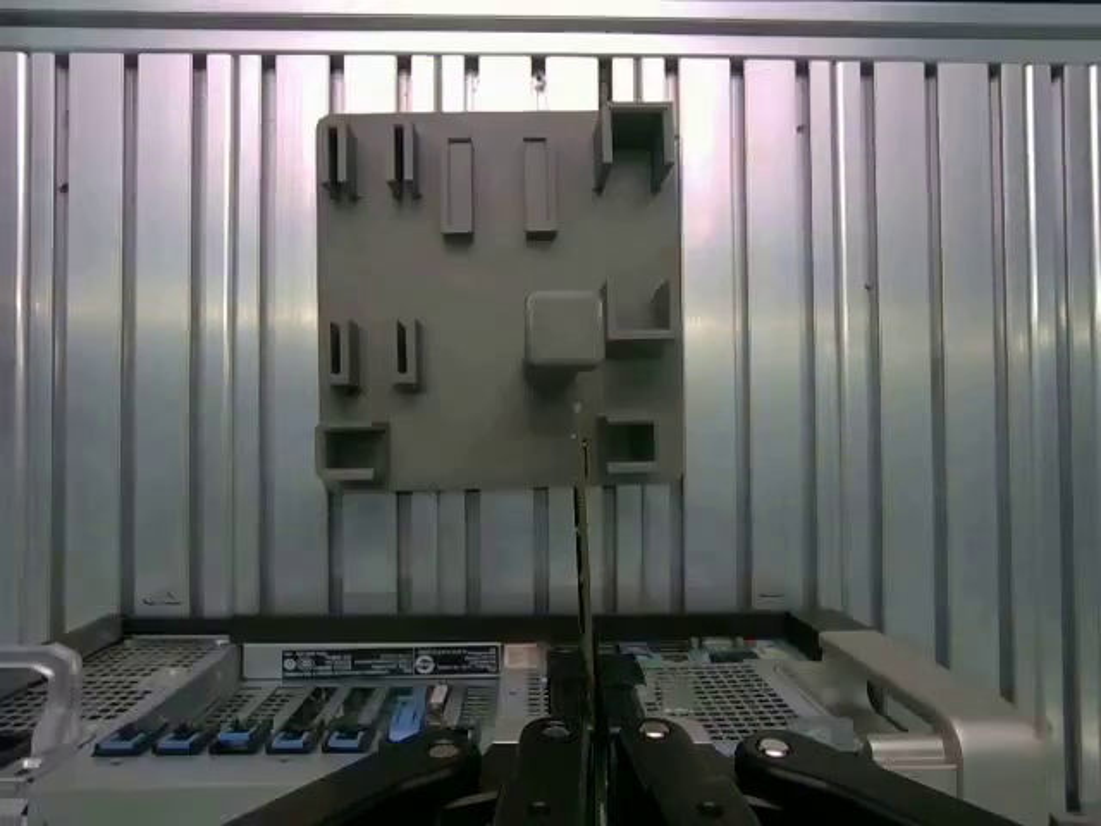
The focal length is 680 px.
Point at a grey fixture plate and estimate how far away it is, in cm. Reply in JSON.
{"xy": [487, 219], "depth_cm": 39.0}
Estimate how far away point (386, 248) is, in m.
0.389
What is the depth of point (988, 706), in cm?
24.6
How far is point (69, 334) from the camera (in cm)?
39.0
